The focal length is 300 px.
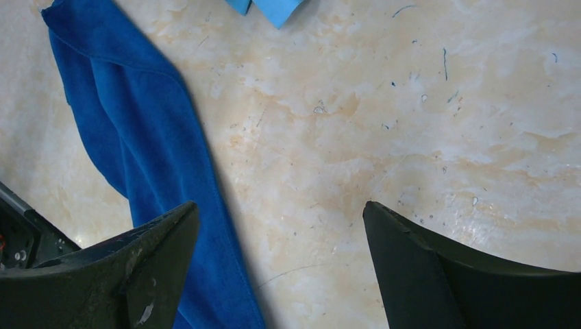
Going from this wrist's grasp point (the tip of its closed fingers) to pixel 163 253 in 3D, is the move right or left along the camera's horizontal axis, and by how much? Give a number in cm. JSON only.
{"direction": "left", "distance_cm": 4.1}

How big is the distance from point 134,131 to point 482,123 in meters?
0.317

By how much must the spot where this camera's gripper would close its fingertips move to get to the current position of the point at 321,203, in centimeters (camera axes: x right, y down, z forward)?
(3.0, 1.1, 10.5)

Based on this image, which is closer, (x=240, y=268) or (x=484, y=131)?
(x=484, y=131)

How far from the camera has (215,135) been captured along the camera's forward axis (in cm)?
29.4

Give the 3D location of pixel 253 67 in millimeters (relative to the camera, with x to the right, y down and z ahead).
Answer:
(-35, -93, 279)

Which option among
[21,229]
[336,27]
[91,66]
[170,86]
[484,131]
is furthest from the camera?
[21,229]

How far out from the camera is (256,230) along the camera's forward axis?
277 millimetres

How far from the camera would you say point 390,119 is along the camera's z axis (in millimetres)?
234

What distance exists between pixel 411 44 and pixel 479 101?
6.6 centimetres

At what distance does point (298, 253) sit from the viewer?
262mm

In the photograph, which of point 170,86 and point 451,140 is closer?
point 451,140

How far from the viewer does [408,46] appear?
0.230 meters

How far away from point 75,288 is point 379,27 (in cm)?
25.3

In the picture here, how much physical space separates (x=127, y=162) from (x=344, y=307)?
10.32 inches

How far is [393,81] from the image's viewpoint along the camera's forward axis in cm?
23.4

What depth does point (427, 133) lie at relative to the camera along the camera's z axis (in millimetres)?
225

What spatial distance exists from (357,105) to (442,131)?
6.7cm

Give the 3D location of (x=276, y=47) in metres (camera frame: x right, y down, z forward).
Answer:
(-0.013, -0.109, 0.270)

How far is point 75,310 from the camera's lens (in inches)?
2.43

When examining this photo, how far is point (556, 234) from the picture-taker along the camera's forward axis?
196 millimetres

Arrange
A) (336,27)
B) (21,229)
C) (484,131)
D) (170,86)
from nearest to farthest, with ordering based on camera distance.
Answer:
(484,131)
(336,27)
(170,86)
(21,229)

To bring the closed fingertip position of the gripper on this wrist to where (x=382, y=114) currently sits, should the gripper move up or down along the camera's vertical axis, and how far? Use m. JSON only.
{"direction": "up", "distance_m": 0.062}

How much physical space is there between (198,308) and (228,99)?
19.9 centimetres

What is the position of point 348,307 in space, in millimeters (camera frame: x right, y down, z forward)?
(48, 117, 246)

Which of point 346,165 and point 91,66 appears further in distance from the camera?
point 91,66

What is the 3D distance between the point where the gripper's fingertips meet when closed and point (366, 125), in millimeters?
126
